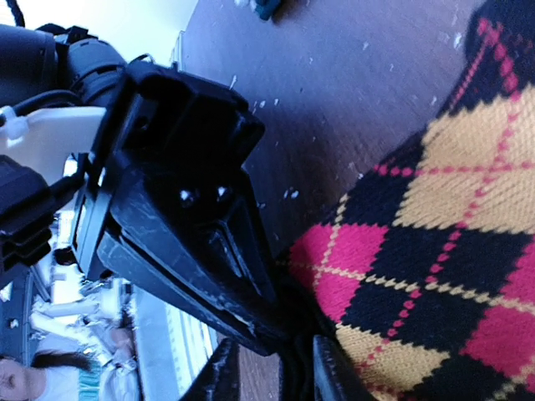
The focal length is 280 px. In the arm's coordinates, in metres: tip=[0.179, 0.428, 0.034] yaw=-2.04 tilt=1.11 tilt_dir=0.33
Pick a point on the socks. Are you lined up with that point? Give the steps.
Socks: at (435, 251)
Spot straight below the gripper: (275, 350)
Gap right in the image ≈ 0.053 m
Gap up in the image ≈ 0.032 m
Image right, in the arm's axes = (cos(yaw), sin(yaw)) = (cos(-2.04), sin(-2.04)) = (-0.452, -0.892)
Image up, in the arm's axes = (-sin(yaw), cos(yaw)) = (0.892, -0.452)
Move = gap right × image right + gap up × image up = 0.053 × (-0.452, -0.892) + 0.032 × (0.892, -0.452) = (0.005, -0.062) m
Target = tip + move = (0.179, 0.428) + (0.005, -0.062) = (0.184, 0.366) m
Length of the move = √(0.005² + (-0.062)²) = 0.062 m
Lined up (within 0.02 m)? 0.062 ≥ 0.02, so no
